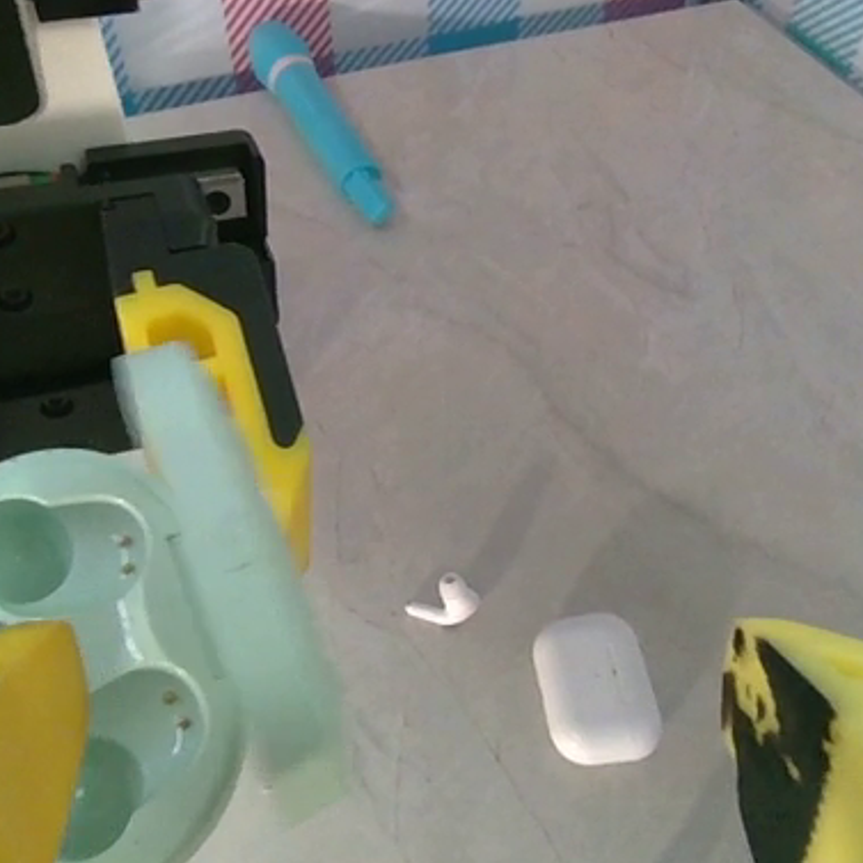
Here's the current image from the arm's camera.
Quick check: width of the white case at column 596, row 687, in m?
Approximately 0.044m.
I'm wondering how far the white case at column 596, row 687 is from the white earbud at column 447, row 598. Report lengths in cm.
Looks like 7.3cm.
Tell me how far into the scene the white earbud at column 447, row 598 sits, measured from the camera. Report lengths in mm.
Estimated at 398mm.
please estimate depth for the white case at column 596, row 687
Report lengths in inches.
14.2in or so.
